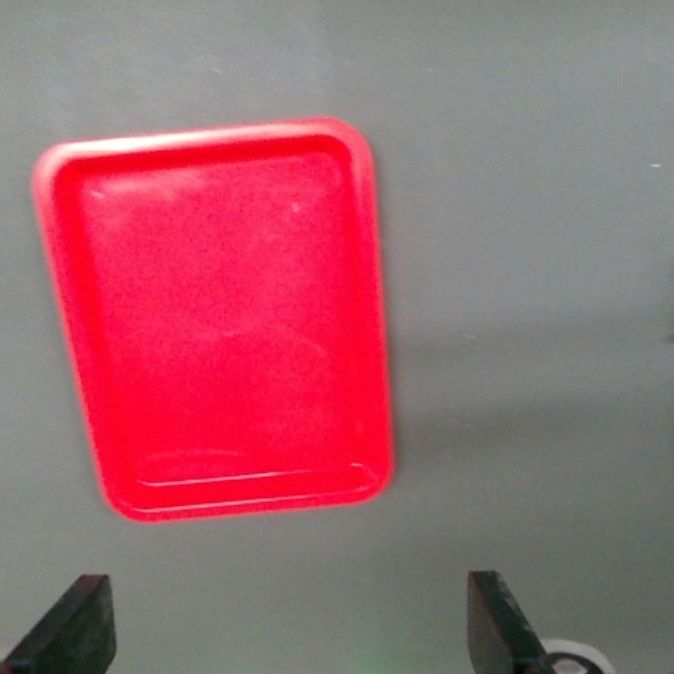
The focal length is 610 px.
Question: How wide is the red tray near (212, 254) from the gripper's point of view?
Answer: 26.8 cm

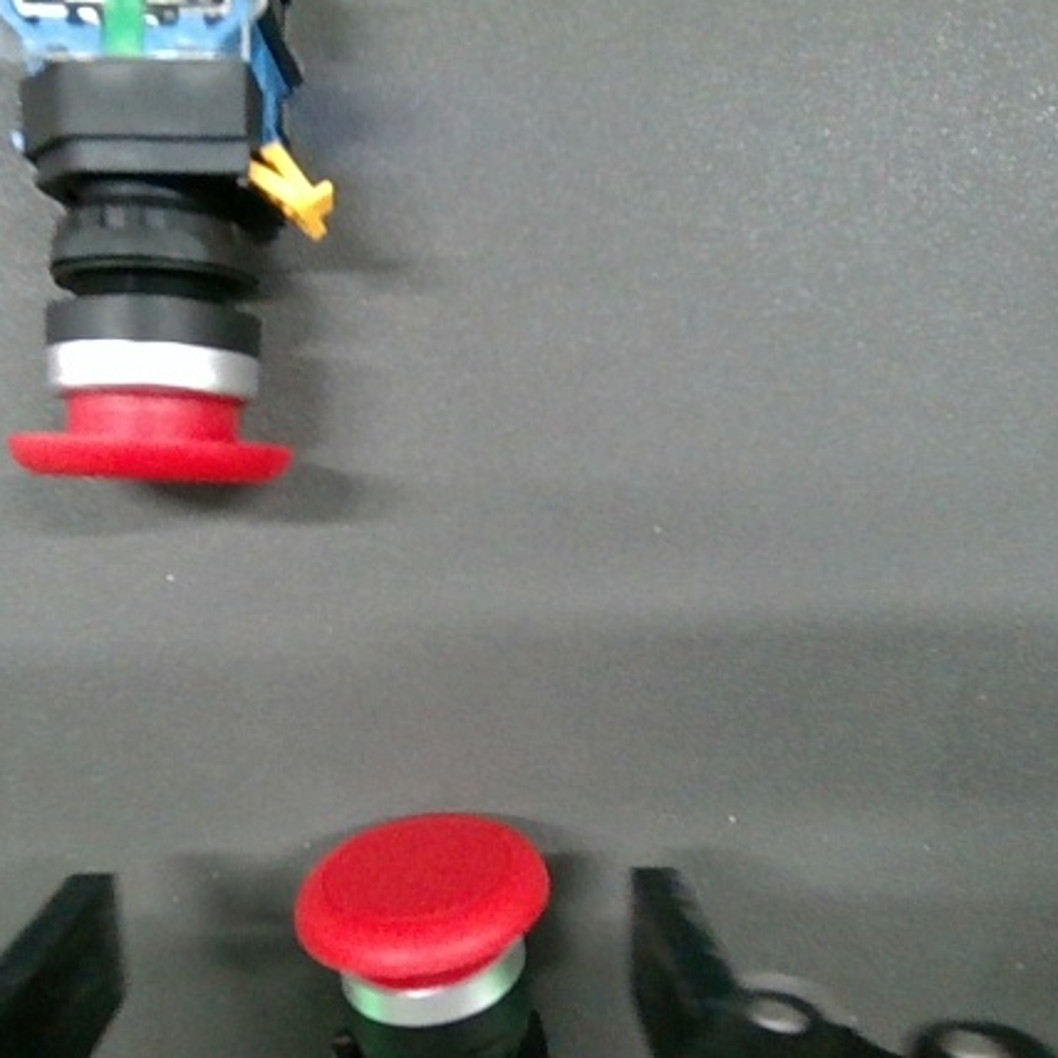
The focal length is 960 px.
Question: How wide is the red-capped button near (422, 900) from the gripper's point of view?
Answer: 3.8 cm

